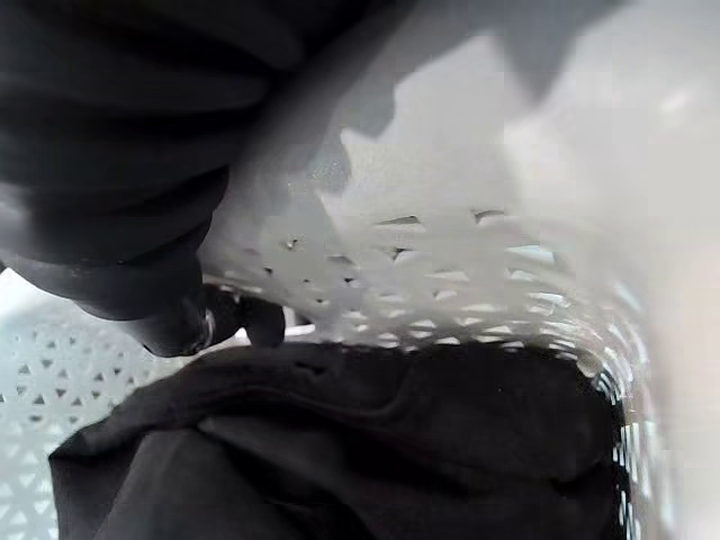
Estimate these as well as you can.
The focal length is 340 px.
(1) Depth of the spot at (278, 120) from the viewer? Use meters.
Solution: The spot at (278, 120) has a depth from the camera of 0.057 m.
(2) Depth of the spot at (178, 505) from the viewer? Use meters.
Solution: The spot at (178, 505) has a depth from the camera of 0.103 m.
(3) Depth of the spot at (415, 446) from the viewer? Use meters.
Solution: The spot at (415, 446) has a depth from the camera of 0.117 m.
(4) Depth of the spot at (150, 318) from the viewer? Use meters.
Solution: The spot at (150, 318) has a depth from the camera of 0.081 m.
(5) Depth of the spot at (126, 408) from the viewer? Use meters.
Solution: The spot at (126, 408) has a depth from the camera of 0.137 m.
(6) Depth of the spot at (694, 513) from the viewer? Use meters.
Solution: The spot at (694, 513) has a depth from the camera of 0.066 m.
